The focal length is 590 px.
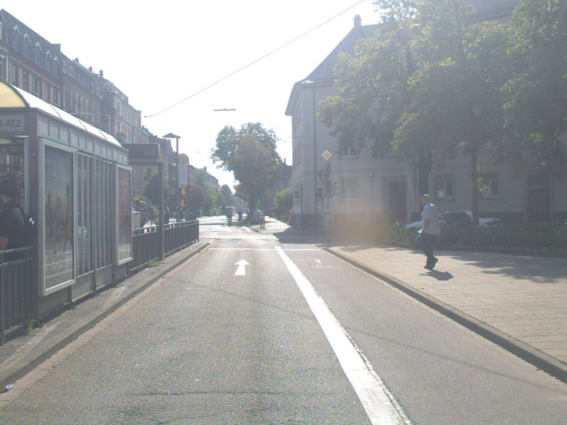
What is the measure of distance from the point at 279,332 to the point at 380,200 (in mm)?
35046

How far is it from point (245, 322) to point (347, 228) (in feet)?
112

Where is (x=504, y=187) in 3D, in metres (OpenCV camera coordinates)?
(14.18, -1.52, 37.50)

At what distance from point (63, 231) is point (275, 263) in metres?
10.3

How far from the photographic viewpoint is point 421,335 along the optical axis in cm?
737

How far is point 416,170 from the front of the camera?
40.6m

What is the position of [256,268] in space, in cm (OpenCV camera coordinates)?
(-74, 146, 1591)

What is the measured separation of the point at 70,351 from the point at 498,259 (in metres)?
12.0

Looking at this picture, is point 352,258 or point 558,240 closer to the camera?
point 558,240

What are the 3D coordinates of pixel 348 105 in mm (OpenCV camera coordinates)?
(4068, -6419, 36878)

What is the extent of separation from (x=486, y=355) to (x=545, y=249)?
34.3ft

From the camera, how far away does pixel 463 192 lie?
128 ft

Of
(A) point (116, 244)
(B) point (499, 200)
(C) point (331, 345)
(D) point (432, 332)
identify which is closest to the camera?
(C) point (331, 345)

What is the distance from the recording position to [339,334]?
24.3 feet

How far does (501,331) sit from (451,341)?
27.5 inches

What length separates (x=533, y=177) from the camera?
37.5 meters

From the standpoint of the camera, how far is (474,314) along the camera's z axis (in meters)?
8.33

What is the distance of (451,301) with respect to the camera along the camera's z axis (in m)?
9.45

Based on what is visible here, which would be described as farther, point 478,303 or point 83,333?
point 478,303

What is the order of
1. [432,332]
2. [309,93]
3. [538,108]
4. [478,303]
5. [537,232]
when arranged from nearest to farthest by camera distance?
1. [432,332]
2. [478,303]
3. [538,108]
4. [537,232]
5. [309,93]

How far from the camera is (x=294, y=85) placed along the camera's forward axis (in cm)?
4288

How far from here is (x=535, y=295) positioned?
31.6 ft

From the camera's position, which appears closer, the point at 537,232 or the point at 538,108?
the point at 538,108
